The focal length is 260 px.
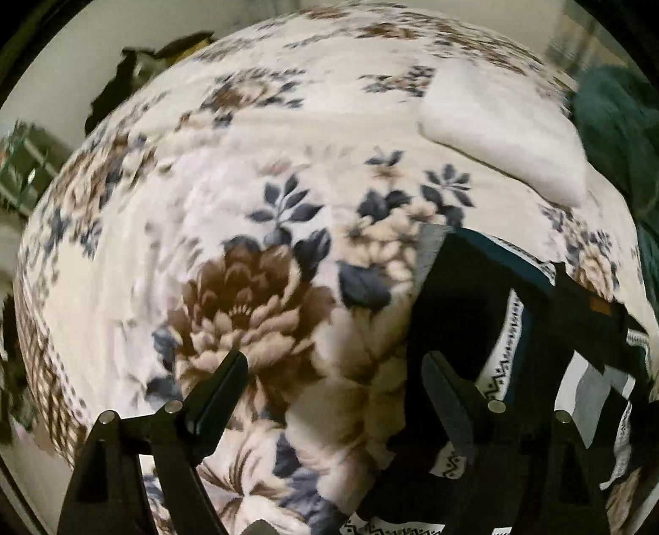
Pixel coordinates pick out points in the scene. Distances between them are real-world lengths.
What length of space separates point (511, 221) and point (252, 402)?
312mm

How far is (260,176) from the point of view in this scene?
9.86 inches

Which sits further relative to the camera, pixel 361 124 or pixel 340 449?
pixel 361 124

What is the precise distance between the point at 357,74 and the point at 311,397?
443mm

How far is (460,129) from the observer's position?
0.829 feet

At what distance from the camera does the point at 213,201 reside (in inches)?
9.42

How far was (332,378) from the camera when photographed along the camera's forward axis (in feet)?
0.58

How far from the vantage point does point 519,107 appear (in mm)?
240

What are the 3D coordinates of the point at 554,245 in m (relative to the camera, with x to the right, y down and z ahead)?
(0.276, -0.032, 0.231)

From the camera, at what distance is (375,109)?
296 mm

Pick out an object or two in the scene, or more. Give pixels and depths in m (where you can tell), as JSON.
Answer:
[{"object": "dark green fabric", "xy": [627, 121]}, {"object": "folded white cloth", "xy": [508, 135], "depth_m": 0.232}, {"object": "floral blanket", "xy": [246, 290], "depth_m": 0.204}, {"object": "dark garment", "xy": [466, 299]}]

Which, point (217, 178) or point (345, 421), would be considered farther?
point (217, 178)

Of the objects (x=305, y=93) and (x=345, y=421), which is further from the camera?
(x=305, y=93)

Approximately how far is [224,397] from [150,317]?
16.6 centimetres

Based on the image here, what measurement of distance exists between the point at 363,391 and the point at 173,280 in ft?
0.62

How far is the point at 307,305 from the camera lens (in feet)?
0.66

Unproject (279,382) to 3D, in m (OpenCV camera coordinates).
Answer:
(-0.037, 0.084, 0.176)

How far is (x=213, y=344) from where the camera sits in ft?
0.61
